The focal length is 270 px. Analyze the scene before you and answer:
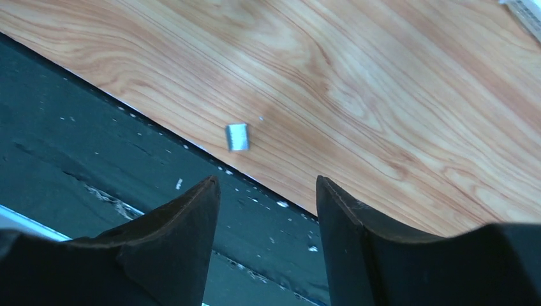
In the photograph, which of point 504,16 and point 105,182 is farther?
point 105,182

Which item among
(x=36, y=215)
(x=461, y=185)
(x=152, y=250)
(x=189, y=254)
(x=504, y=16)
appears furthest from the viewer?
(x=36, y=215)

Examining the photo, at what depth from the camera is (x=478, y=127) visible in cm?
15.8

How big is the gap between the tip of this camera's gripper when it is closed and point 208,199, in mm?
34

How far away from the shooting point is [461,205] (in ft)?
0.585

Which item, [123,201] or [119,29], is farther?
[123,201]

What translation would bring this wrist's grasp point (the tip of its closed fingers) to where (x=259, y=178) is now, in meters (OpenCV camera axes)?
(0.000, 0.000, 0.032)

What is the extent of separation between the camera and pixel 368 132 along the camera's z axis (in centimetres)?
16.4

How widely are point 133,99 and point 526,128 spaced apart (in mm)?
233

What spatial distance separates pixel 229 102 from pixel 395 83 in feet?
0.312

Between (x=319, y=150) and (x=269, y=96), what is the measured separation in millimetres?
46

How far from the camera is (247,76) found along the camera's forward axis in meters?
0.157

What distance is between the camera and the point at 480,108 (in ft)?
0.504

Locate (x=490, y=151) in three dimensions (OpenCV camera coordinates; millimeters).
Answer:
(134, 0, 163)

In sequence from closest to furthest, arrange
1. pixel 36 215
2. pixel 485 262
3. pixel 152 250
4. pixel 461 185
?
pixel 485 262 < pixel 152 250 < pixel 461 185 < pixel 36 215

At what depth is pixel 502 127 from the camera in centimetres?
15.7

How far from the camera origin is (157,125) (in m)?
0.173

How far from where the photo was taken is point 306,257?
0.662 ft

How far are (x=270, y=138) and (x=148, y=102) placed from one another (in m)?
0.078

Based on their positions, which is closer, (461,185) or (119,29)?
(119,29)

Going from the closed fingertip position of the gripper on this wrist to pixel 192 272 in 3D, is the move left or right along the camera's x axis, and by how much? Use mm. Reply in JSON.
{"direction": "left", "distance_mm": 21}

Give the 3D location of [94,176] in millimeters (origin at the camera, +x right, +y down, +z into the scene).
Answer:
(-119, 17, 186)

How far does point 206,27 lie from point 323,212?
0.376 ft

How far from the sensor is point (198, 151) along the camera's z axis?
17.7cm

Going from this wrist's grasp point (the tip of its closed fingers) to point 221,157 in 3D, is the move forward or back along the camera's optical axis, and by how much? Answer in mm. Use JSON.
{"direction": "forward", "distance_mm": 28}

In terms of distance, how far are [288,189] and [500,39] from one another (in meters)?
0.141

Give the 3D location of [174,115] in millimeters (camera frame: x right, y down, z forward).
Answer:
(-58, -22, 169)
